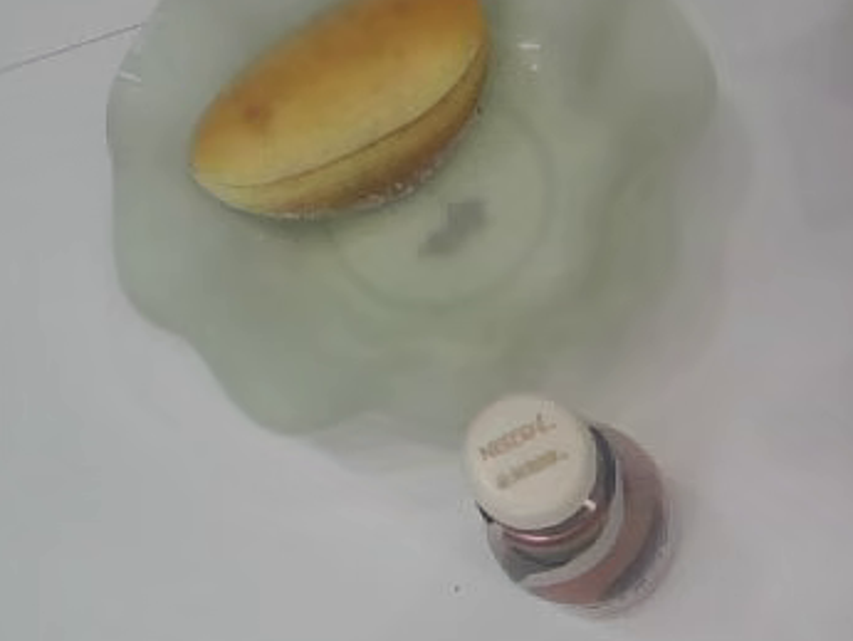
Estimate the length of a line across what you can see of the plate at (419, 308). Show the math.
Real span ≈ 20.4 cm
Opposite edges: (114, 183), (678, 183)
Span in the image = 678 - 114 = 564 px
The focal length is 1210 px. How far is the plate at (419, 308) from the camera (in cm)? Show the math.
Distance from the camera = focal length × real span / span in the image = 1210 × 20.4 / 564 = 43.8 cm
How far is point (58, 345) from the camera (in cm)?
49.5
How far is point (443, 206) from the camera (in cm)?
47.8
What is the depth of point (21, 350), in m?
0.497
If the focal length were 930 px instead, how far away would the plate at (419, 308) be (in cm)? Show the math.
Distance from the camera = focal length × real span / span in the image = 930 × 20.4 / 564 = 33.6 cm
